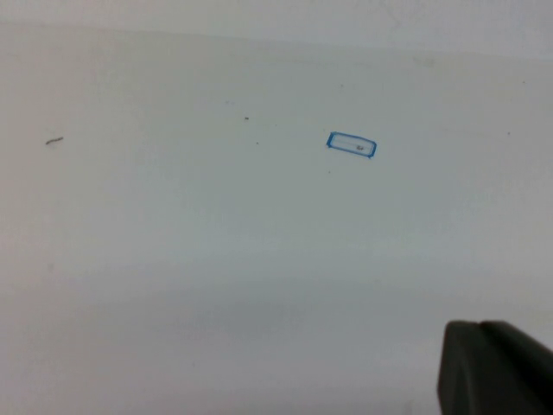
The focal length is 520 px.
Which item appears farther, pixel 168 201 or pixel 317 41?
pixel 317 41

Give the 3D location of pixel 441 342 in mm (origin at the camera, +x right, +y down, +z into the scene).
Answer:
(94, 71, 289)

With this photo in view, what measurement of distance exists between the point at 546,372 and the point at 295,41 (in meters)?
0.49

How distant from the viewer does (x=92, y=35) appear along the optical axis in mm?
500

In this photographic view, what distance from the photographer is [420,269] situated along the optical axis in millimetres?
326

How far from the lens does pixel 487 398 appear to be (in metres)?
0.08

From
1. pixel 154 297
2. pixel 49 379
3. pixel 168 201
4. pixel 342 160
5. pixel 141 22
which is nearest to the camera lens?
pixel 49 379

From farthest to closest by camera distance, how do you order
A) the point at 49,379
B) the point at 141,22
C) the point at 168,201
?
the point at 141,22
the point at 168,201
the point at 49,379

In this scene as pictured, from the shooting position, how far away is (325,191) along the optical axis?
369mm

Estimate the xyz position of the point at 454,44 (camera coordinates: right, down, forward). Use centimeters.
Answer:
(19.1, -17.5, 54.4)

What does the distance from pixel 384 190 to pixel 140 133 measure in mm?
186

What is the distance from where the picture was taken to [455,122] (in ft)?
1.49

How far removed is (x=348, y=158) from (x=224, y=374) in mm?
204

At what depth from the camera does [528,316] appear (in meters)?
0.31

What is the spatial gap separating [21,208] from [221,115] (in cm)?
17.0

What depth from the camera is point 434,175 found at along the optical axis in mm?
397

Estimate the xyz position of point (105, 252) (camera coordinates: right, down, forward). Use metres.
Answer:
(-0.097, 0.023, 0.309)

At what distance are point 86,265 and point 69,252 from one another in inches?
0.58

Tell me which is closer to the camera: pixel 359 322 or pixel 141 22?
pixel 359 322

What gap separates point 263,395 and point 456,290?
0.14 meters

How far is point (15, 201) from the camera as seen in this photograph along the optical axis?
33.0 centimetres

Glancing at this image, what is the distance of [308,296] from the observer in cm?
30.0

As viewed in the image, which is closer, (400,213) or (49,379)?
(49,379)
